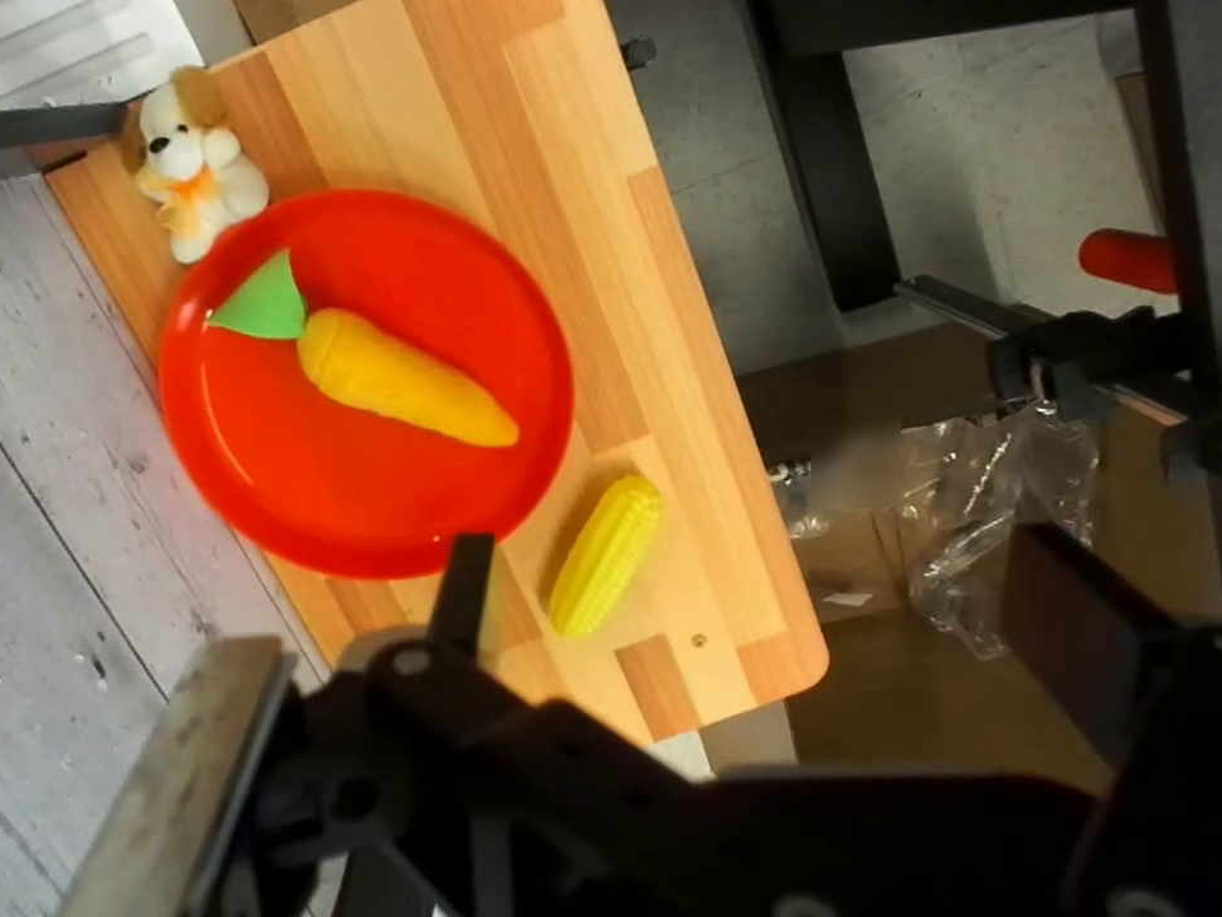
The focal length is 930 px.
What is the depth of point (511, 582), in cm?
47.6
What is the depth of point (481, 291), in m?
0.42
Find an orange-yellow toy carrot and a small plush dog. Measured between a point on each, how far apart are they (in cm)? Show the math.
Orange-yellow toy carrot: pixel (401, 383), depth: about 40.2 cm
Small plush dog: pixel (196, 167), depth: about 36.8 cm
Gap in the image plane: about 11.0 cm
Depth gap = 40.2 - 36.8 = 3.4 cm
Distance = sqrt(gap in the image plane^2 + depth gap^2) = sqrt(11.0^2 + 3.4^2) = 11.5 cm
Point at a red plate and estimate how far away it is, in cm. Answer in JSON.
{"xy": [355, 490], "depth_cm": 44.9}
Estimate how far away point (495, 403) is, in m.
0.43
